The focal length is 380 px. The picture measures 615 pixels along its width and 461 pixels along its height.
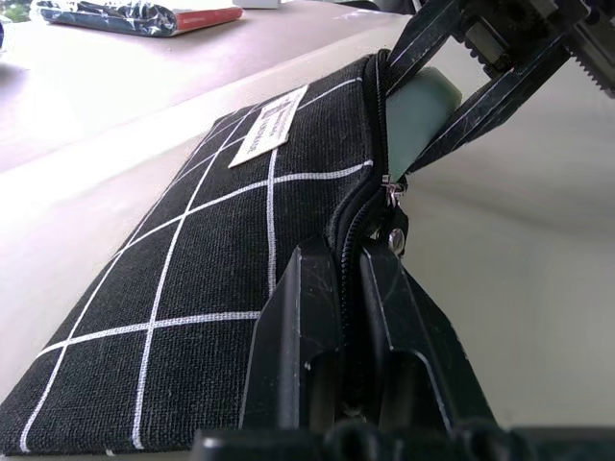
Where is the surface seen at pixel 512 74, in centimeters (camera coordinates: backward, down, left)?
(-13.7, -5.8, -7.5)

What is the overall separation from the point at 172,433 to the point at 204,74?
340mm

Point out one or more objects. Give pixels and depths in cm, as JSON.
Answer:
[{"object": "pouch", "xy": [221, 289], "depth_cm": 10.4}]

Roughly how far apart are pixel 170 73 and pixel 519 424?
370 mm

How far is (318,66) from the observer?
1.268 ft

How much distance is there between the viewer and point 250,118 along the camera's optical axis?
0.18m

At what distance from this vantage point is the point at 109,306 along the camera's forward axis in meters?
0.12

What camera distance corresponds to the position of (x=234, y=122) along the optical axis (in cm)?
19.5

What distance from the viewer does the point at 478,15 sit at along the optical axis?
0.14 m

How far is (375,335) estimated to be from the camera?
6.6cm

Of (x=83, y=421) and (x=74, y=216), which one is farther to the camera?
(x=74, y=216)

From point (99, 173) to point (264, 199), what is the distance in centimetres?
15.7

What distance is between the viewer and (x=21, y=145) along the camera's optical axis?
0.24m

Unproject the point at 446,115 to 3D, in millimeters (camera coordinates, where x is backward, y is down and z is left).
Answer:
(-152, -47, -56)

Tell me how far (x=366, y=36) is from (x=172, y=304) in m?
0.47

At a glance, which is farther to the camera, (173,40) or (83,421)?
(173,40)

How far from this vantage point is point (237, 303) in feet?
0.33

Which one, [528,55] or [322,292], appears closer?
[322,292]
